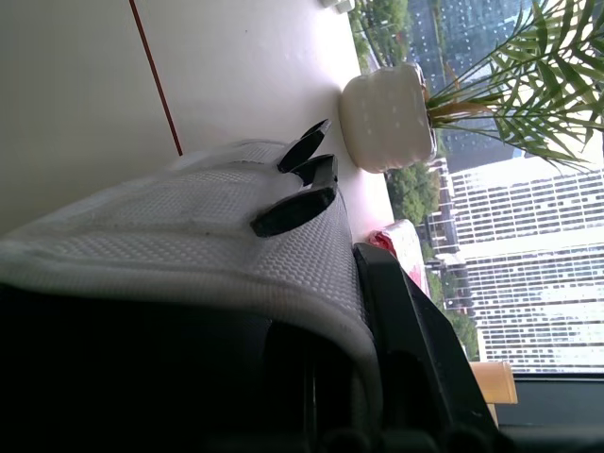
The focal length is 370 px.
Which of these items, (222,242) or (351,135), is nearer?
(222,242)

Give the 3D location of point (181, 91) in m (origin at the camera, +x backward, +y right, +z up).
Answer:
(-0.168, -0.056, 0.063)

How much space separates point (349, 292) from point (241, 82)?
191 mm

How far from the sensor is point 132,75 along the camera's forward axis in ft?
0.47

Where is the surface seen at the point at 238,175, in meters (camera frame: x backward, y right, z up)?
(-0.102, -0.018, 0.015)

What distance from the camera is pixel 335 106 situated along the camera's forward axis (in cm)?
40.5

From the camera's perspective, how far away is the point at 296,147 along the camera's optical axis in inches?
4.59

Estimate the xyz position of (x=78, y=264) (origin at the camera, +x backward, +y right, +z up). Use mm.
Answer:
(-59, -37, -6)

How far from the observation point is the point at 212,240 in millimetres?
65

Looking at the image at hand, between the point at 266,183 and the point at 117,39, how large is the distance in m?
0.09

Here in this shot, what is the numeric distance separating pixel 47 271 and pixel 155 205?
2.4cm

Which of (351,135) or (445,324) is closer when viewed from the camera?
(445,324)

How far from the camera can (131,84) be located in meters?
0.14

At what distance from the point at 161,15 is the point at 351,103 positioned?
26.9 centimetres

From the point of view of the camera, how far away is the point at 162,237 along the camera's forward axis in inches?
2.57

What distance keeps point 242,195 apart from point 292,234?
0.069 ft

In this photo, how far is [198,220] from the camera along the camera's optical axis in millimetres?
70

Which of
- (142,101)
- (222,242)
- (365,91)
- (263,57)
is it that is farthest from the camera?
(365,91)

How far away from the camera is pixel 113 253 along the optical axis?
0.202ft

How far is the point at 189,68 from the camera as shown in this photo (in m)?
0.17

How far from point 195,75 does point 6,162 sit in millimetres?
102

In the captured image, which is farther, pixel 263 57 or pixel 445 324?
pixel 263 57

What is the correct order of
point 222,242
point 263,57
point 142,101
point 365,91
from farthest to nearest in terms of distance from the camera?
point 365,91 → point 263,57 → point 142,101 → point 222,242
